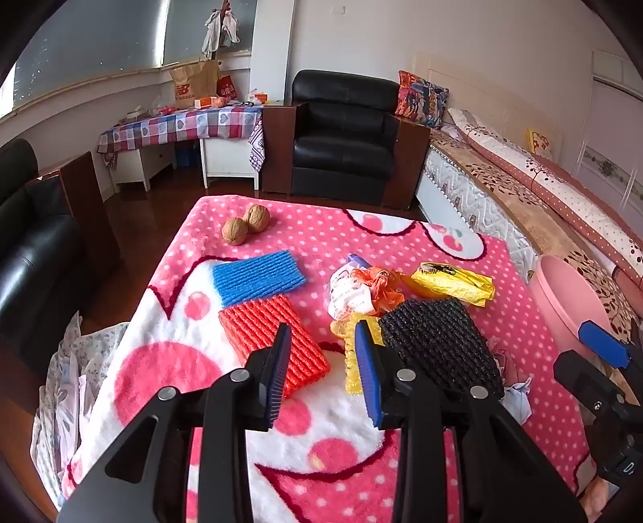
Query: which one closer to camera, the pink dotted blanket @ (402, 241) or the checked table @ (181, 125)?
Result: pink dotted blanket
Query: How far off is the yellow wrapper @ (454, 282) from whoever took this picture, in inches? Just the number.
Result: 9.1
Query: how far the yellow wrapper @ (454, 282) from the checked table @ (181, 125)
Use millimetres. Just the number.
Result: 1566
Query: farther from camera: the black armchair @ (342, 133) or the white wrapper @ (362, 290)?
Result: black armchair
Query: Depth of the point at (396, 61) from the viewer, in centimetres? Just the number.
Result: 133.2
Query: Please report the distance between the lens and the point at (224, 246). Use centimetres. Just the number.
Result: 29.0
